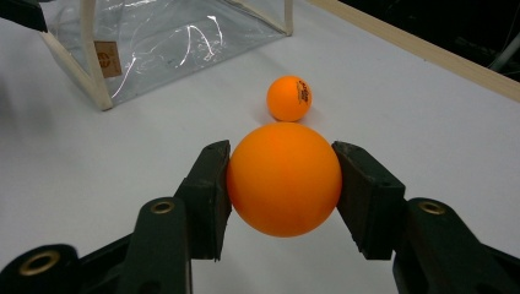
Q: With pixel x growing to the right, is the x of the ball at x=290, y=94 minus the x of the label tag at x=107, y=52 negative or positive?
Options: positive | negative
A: positive
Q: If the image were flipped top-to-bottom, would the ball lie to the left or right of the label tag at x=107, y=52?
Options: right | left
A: right
